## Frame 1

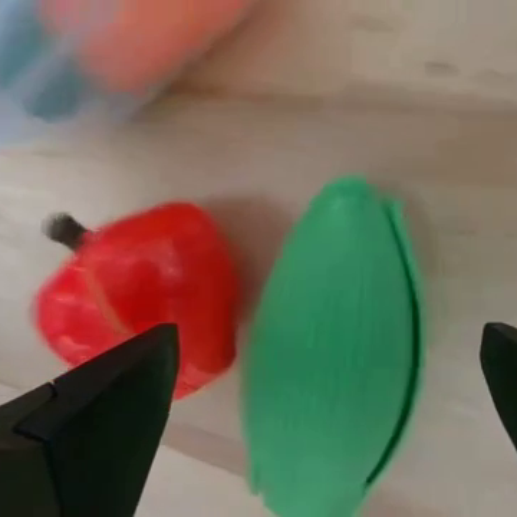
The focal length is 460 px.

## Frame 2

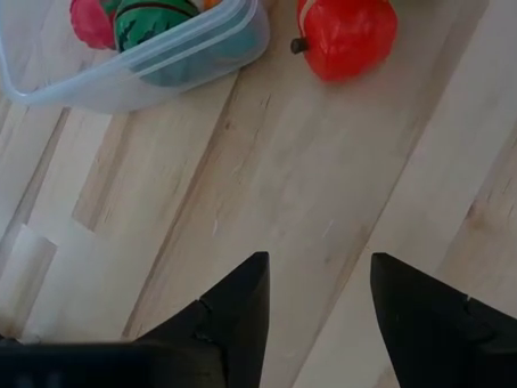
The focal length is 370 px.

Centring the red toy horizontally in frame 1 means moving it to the right.
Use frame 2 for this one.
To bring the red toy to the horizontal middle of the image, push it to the left.
